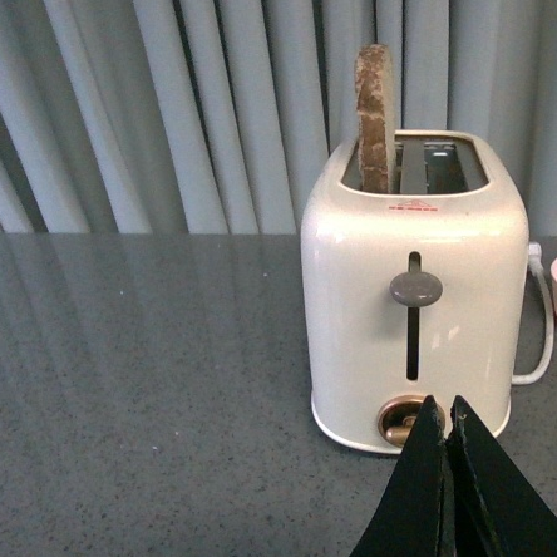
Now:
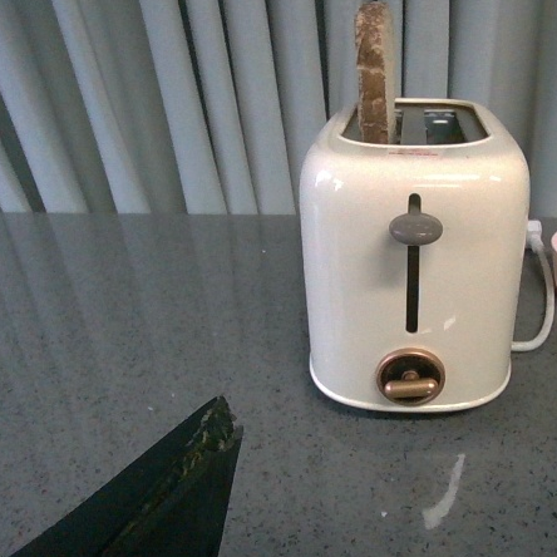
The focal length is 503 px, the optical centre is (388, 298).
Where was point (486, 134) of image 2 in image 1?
[485, 179]
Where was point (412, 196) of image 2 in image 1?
[412, 253]
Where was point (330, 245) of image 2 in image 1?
[331, 297]
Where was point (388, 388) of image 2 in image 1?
[389, 434]
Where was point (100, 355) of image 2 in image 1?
[105, 390]
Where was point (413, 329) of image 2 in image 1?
[413, 377]
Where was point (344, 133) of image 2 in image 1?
[344, 178]
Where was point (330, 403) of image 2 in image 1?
[332, 443]
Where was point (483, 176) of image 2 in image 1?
[482, 232]
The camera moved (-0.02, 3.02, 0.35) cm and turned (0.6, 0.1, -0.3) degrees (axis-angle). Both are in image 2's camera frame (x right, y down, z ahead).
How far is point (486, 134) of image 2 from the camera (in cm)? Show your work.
In image 1: (485, 179)
Lens distortion: small
Without the rotation = (485, 179) rotated by (-0.6, -0.1, 0.3) degrees = (484, 185)
Parallax in y = 185 - 134 = 51 px
Pixels from centre = 185 - 298 = -113 px
Depth = (focal length * move down - pixels from centre * move ahead) / parallax = (503 * 3.02 - (-113) * 0.35) / 51 = (1519.06 - (-39.55)) / 51 = 1558.61 / 51 = 30.6 cm
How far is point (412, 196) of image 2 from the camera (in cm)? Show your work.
In image 1: (412, 253)
Lens distortion: small
Without the rotation = (412, 253) rotated by (-0.6, -0.1, 0.3) degrees = (411, 258)
Parallax in y = 258 - 196 = 62 px
Pixels from centre = 258 - 298 = -40 px
Depth = (focal length * move down - pixels from centre * move ahead) / parallax = (503 * 3.02 - (-40) * 0.35) / 62 = (1519.06 - (-14)) / 62 = 1533.06 / 62 = 24.7 cm
